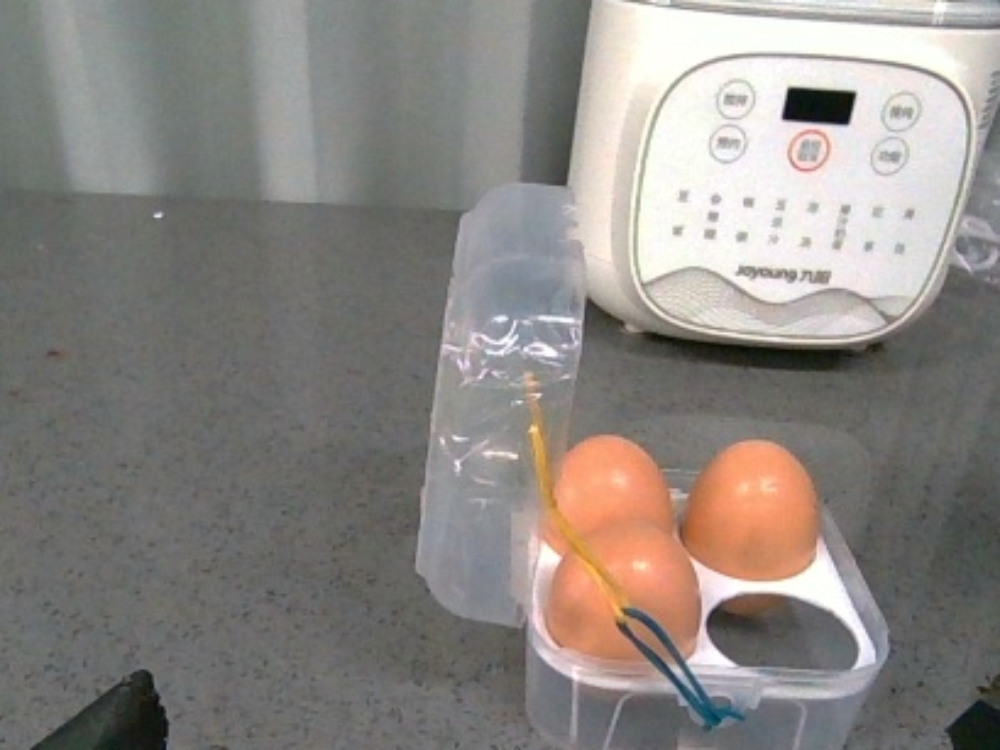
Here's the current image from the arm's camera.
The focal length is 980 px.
the white kitchen machine located at [798, 62] or the plain brown egg located at [754, 509] nearest fingertips	the plain brown egg
